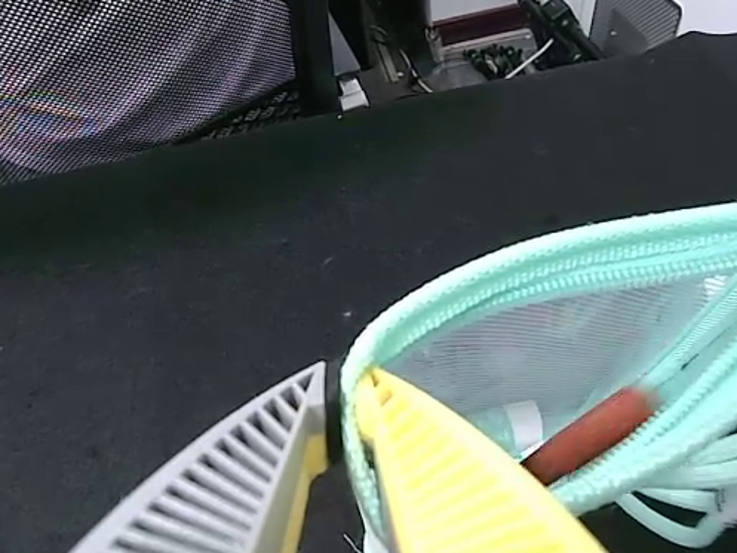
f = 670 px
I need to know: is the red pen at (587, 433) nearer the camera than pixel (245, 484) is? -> No
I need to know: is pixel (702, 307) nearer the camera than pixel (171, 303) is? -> Yes
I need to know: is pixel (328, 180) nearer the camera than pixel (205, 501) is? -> No
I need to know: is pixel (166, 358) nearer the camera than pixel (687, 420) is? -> No
